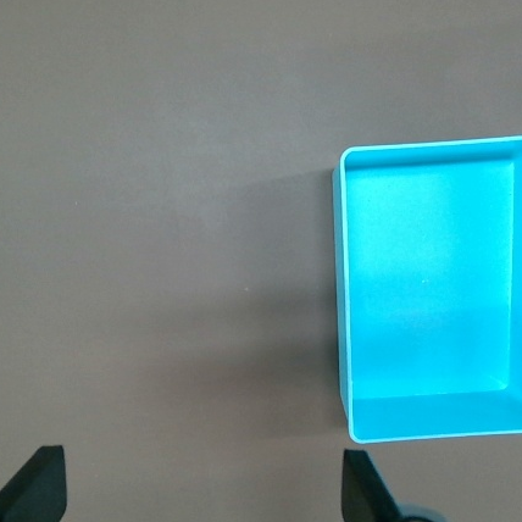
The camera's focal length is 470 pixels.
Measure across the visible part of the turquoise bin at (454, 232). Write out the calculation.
Physical size: about 31.3 cm
Edges: (455, 141), (465, 434)
Size in pixels = sqrt((465 - 455)^2 + (434 - 141)^2) = 293 px
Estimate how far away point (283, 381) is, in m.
0.609
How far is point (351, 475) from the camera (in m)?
0.134
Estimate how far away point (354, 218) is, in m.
0.571
